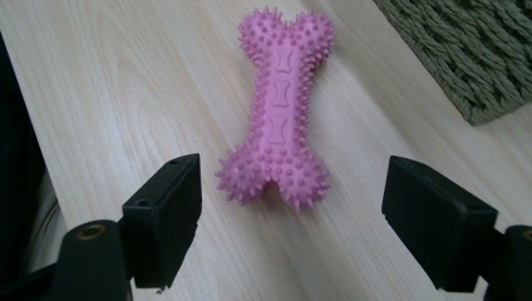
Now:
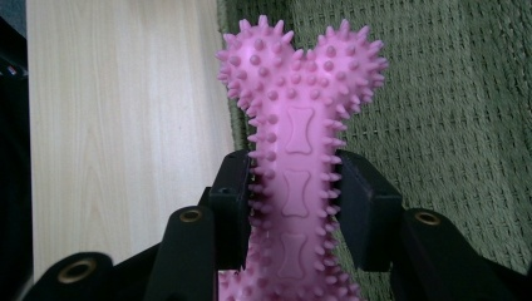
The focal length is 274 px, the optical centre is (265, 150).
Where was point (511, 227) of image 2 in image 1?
out of view
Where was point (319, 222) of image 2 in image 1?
moved
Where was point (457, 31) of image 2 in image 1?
out of view
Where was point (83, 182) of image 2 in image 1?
[95, 37]
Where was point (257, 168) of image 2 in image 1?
on the gripper
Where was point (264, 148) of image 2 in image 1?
moved
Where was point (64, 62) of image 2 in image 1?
out of view
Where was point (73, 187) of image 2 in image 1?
[81, 48]
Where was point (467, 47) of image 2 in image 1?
out of view
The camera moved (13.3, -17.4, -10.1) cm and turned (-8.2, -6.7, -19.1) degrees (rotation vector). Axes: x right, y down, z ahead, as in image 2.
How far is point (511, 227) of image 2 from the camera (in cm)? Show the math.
Same point in image 1: out of view, so can't triangulate
Depth ~ 24.4 cm
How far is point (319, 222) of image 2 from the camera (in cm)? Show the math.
Same point in image 1: it moved, so can't triangulate
Depth ~ 7.8 cm
